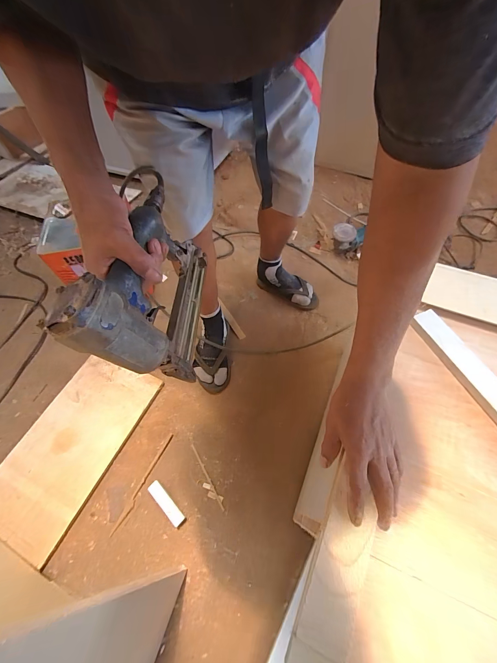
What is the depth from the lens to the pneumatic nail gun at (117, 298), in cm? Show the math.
Opposite edges: (159, 179), (159, 370)
True size parallel to the image plane ≈ 22.7 cm
Apparent size = 370 - 179 = 191 px
Focal length ≈ 290 px
Depth = focal length × true size / apparent size = 290 × 22.7 / 191 = 34.5 cm
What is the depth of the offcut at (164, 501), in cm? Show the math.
Opposite edges: (151, 484), (181, 524)
True size parallel to the image plane ≈ 11.8 cm
Apparent size = √((181 - 151)² + (524 - 484)²) = 50 px
Depth = focal length × true size / apparent size = 290 × 11.8 / 50 = 68.4 cm
